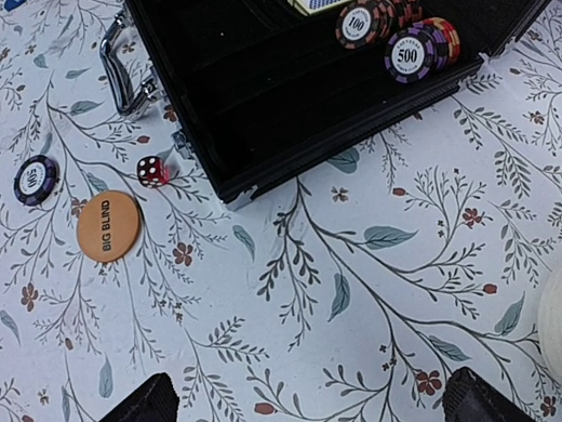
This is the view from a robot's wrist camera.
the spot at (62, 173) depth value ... 24.4 cm
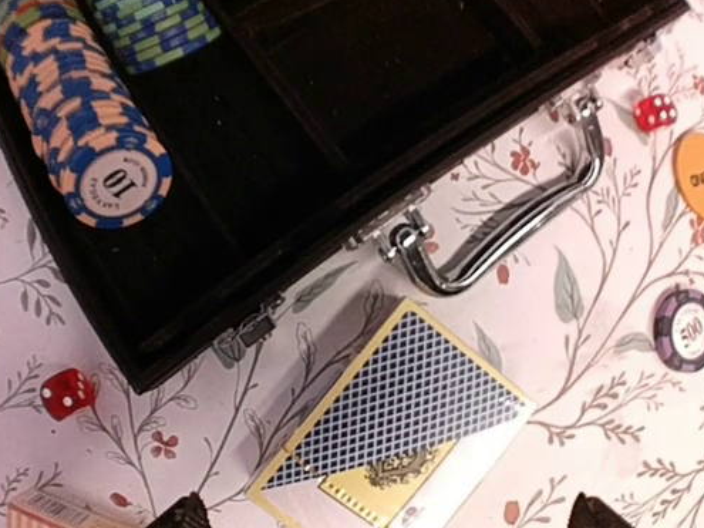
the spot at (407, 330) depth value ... 16.3 cm
